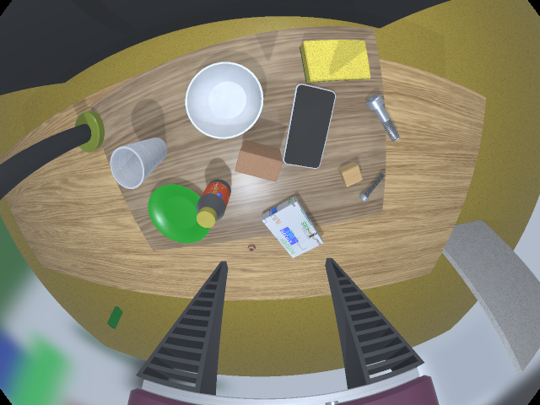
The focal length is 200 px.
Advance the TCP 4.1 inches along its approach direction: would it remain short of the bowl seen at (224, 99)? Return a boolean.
true

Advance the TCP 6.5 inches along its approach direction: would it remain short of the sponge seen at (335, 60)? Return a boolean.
true

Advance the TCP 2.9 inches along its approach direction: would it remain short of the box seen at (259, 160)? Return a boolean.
true

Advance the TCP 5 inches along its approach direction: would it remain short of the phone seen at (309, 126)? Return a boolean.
true

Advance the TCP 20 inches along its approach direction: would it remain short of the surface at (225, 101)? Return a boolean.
false

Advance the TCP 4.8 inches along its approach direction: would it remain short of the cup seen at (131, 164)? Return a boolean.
true

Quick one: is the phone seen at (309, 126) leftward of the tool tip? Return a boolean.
false

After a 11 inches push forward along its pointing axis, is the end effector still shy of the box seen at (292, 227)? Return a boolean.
false

